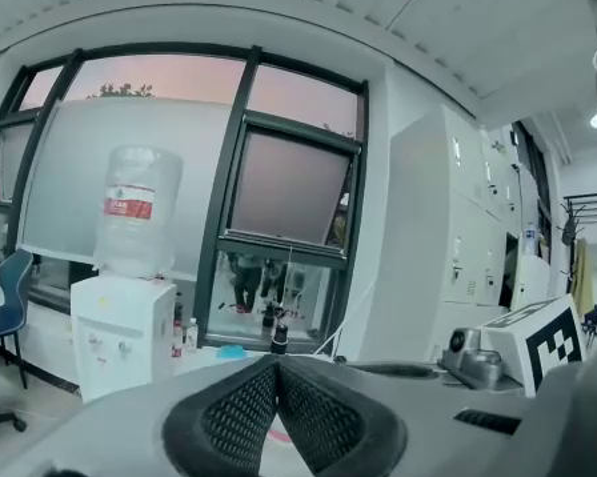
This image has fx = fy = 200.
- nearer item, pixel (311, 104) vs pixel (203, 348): pixel (203, 348)
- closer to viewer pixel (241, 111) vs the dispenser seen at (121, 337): the dispenser seen at (121, 337)
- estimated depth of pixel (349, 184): 1.43 m
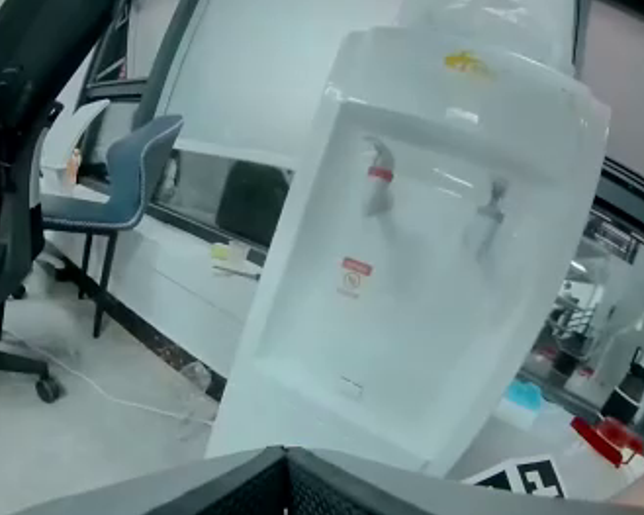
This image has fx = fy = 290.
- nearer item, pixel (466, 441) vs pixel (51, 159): pixel (466, 441)
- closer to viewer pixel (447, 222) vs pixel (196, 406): pixel (447, 222)
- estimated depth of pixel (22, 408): 0.44 m
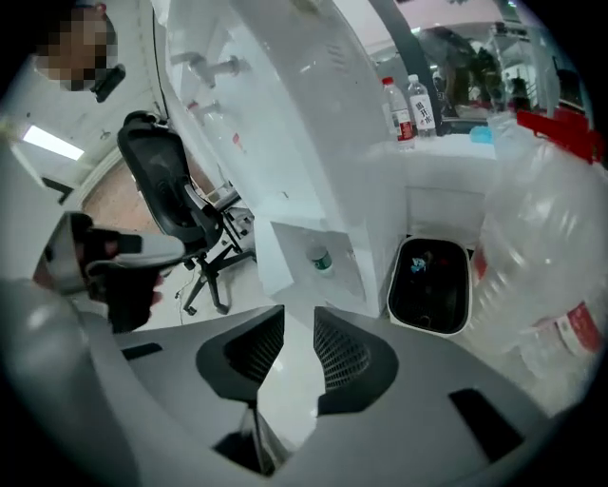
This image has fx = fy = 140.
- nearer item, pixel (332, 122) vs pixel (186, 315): pixel (332, 122)
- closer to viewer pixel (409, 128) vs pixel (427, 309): pixel (427, 309)
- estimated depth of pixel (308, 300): 0.58 m
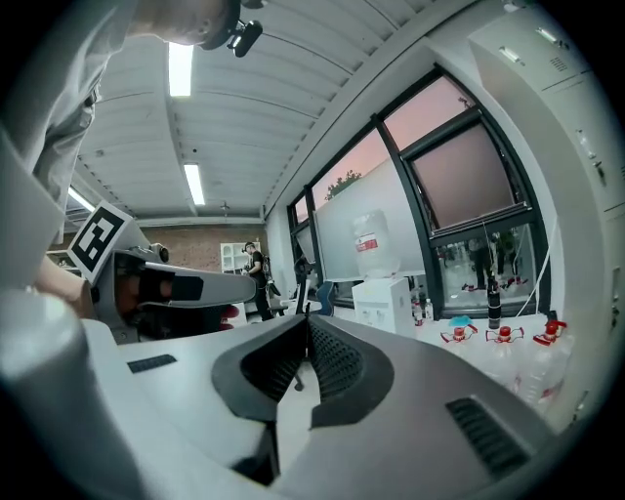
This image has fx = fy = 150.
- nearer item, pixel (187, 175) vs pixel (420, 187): pixel (420, 187)
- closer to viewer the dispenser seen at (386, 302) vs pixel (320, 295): the dispenser seen at (386, 302)
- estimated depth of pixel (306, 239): 3.01 m
